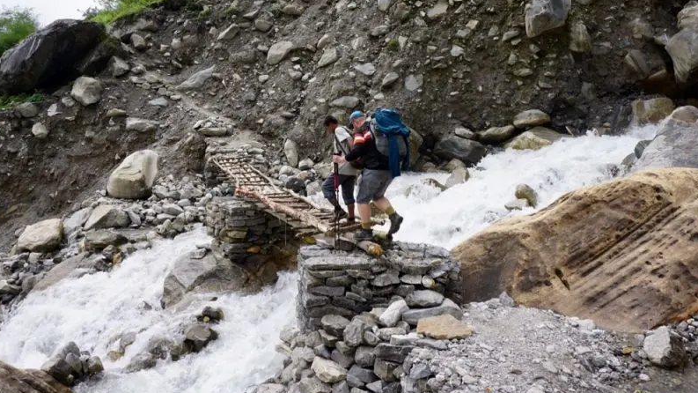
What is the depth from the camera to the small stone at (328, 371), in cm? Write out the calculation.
Opposite edges: (310, 366), (346, 376)
Real size across the line of sight ≈ 37.8 cm
Apparent size = sqrt((346 - 310)^2 + (376 - 366)^2) = 37 px
Focal length ≈ 470 px
Depth = focal length * real size / apparent size = 470 * 37.8 / 37 = 480.2 cm
